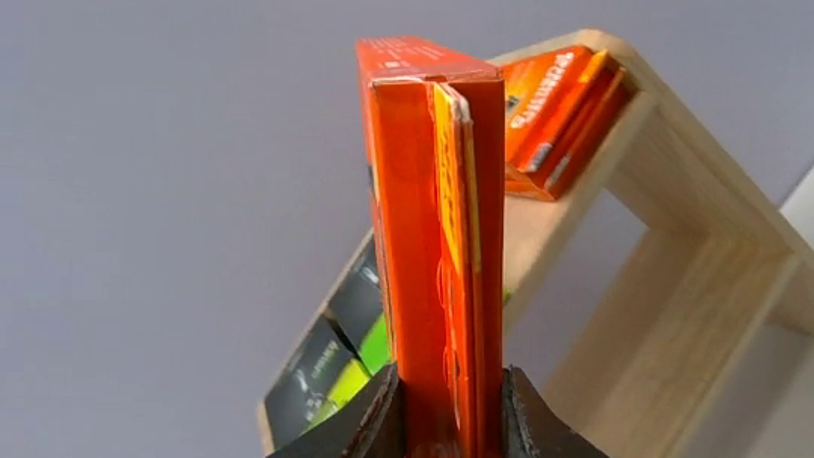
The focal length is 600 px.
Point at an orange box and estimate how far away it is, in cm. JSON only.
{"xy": [433, 100], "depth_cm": 10.5}
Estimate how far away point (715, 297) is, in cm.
55.5
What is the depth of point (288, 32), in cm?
56.9
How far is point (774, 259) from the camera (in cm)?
52.5
